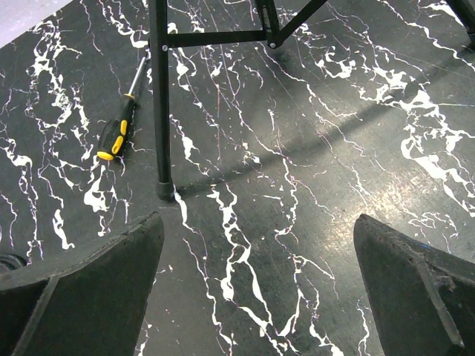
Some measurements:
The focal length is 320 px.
### If the right side of the image is trimmed away right up to the gripper, is the yellow-and-black screwdriver near (112, 139) removed?
No

### If the yellow-and-black screwdriver near (112, 139) were nudged slightly rightward in the image, would it get farther sideways from the tall black tripod near (274, 33)?
No

